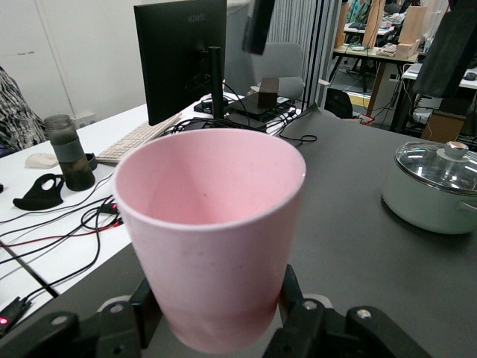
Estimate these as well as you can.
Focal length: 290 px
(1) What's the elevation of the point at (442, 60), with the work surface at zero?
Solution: 46.2 cm
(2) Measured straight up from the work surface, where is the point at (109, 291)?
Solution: 0.0 cm
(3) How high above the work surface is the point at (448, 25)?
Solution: 48.5 cm
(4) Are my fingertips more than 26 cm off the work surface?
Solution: yep
